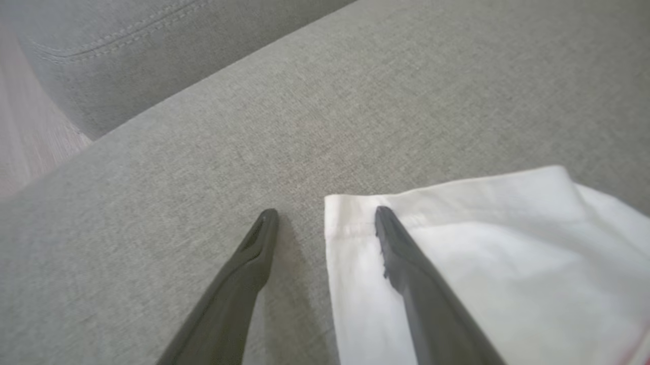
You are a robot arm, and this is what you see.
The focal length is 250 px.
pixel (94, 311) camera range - 9 cm
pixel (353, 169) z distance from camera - 11 cm
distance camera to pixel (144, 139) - 13 cm
